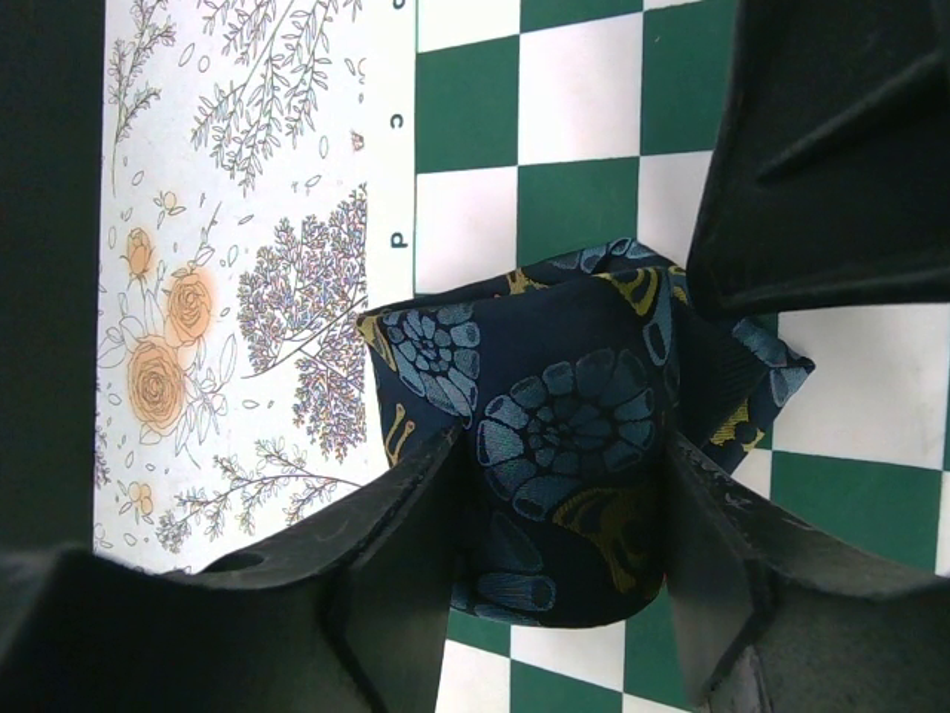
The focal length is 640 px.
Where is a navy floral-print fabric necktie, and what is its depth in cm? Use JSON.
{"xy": [564, 357], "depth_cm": 11.8}
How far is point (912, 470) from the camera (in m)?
0.145
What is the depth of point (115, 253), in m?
0.274
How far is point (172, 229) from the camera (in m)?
0.256
